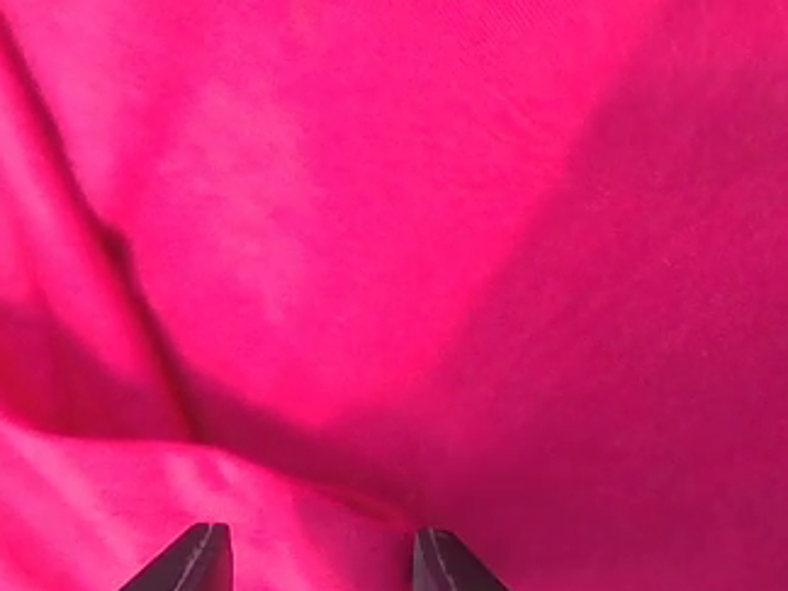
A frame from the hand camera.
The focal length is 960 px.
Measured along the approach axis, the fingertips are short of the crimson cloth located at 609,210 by 14 millimetres.
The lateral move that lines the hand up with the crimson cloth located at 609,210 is 37 millimetres to the right.
